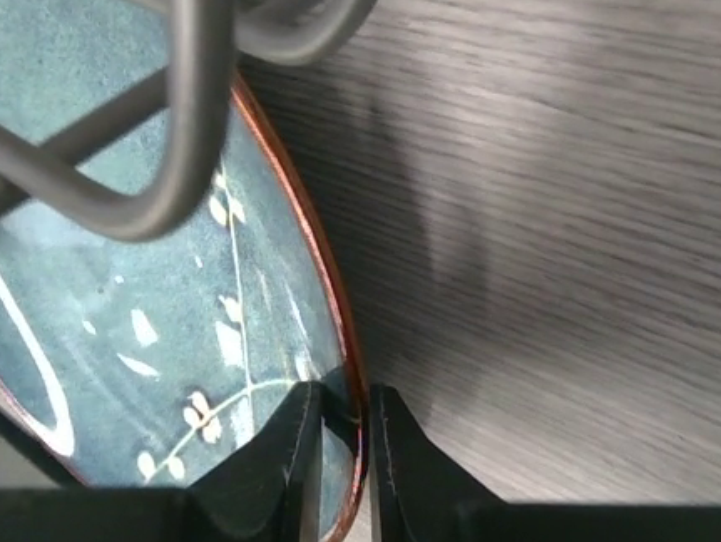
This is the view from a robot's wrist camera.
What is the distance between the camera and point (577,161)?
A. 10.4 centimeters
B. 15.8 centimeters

A

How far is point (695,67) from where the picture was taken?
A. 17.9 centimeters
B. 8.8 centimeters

B

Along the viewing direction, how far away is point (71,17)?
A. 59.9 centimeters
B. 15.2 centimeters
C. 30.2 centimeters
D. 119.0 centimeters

B

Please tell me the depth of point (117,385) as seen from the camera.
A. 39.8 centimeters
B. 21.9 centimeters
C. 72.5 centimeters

B

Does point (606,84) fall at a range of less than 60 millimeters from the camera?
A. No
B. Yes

A

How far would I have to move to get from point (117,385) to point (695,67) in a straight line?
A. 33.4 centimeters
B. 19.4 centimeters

B

